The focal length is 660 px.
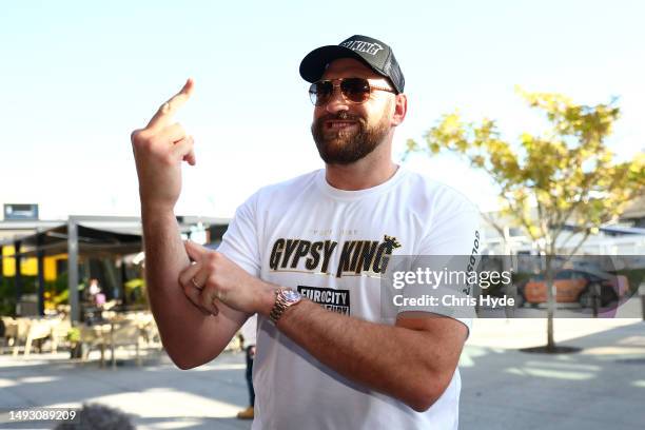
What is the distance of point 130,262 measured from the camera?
824 inches

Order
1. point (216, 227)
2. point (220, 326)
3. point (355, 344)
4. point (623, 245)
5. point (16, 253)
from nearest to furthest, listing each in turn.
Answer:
point (355, 344), point (220, 326), point (216, 227), point (16, 253), point (623, 245)

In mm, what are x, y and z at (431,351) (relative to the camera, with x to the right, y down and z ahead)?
(240, 301, 1443)

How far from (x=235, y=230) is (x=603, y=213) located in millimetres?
13376

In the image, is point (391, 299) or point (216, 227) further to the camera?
point (216, 227)

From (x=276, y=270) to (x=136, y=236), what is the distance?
43.5 feet

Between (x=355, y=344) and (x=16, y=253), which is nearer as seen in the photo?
(x=355, y=344)

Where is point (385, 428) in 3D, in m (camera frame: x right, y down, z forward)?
(0.15, 0.51, 1.57)

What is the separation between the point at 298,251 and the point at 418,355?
1.50 ft

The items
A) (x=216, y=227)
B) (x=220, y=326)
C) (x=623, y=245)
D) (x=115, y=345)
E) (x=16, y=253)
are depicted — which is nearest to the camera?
(x=220, y=326)

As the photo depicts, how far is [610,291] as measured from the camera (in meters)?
9.91

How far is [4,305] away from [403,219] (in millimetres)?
18336

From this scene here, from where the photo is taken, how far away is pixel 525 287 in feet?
36.4

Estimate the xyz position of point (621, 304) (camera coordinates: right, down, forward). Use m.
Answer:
(3.38, 1.01, 7.42)

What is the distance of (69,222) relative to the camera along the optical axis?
43.0 feet

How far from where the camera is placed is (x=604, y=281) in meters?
10.1

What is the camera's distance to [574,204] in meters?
12.5

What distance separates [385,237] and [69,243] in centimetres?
1249

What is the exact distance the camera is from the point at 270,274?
1.75m

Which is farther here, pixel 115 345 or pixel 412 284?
pixel 115 345

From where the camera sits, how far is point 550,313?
40.5 feet

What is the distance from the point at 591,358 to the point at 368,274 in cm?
1027

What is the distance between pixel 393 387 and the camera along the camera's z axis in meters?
1.43
